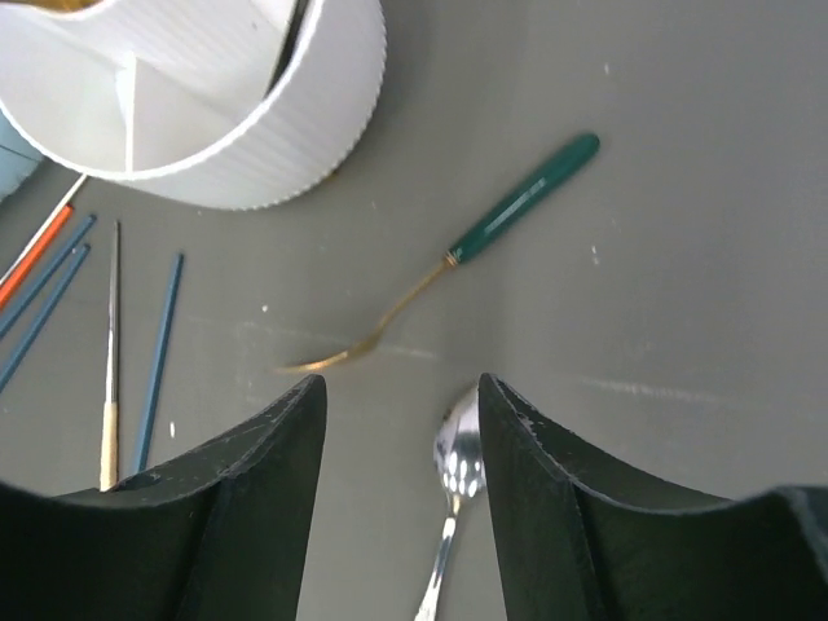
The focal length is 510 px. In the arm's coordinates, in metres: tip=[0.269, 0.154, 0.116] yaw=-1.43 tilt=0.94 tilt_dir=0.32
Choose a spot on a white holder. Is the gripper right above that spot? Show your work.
White holder: pixel (139, 93)
Where the gripper would land: (453, 365)
Gap right in the picture ≈ -0.097 m
Gap up in the picture ≈ 0.100 m
Picture right, in the arm's axes = (cos(yaw), sin(yaw)) = (cos(-1.43), sin(-1.43)) = (0.140, -0.990)
Picture up, in the arm's axes = (-sin(yaw), cos(yaw)) = (0.990, 0.140)
Move = gap right × picture right + gap up × picture up = -0.097 × (0.140, -0.990) + 0.100 × (0.990, 0.140) = (0.085, 0.110) m
Target = tip + move = (0.269, 0.154) + (0.085, 0.110) = (0.354, 0.264) m
Length of the move = √(0.085² + 0.110²) = 0.139 m
Lined up (within 0.02 m)? 0.139 ≥ 0.02, so no
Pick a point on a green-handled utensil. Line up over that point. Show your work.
Green-handled utensil: pixel (571, 158)
Where the gripper would land: (453, 365)
Gap right in the picture ≈ 0.056 m
Gap up in the picture ≈ 0.095 m
Picture right, in the arm's axes = (cos(yaw), sin(yaw)) = (cos(-1.43), sin(-1.43)) = (0.140, -0.990)
Picture up, in the arm's axes = (-sin(yaw), cos(yaw)) = (0.990, 0.140)
Move = gap right × picture right + gap up × picture up = 0.056 × (0.140, -0.990) + 0.095 × (0.990, 0.140) = (0.102, -0.042) m
Target = tip + move = (0.269, 0.154) + (0.102, -0.042) = (0.371, 0.112) m
Length of the move = √(0.102² + (-0.042)²) = 0.110 m
Lined up to begin with (within 0.02 m)? 0.110 ≥ 0.02, so no
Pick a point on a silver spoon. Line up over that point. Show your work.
Silver spoon: pixel (458, 456)
Where the gripper would land: (453, 365)
Gap right in the picture ≈ 0.002 m
Gap up in the picture ≈ -0.044 m
Picture right, in the arm's axes = (cos(yaw), sin(yaw)) = (cos(-1.43), sin(-1.43)) = (0.140, -0.990)
Picture up, in the arm's axes = (-sin(yaw), cos(yaw)) = (0.990, 0.140)
Move = gap right × picture right + gap up × picture up = 0.002 × (0.140, -0.990) + (-0.044) × (0.990, 0.140) = (-0.043, -0.008) m
Target = tip + move = (0.269, 0.154) + (-0.043, -0.008) = (0.226, 0.146) m
Length of the move = √((-0.043)² + (-0.008)²) = 0.044 m
Lined up to begin with (within 0.02 m)? 0.044 ≥ 0.02, so no
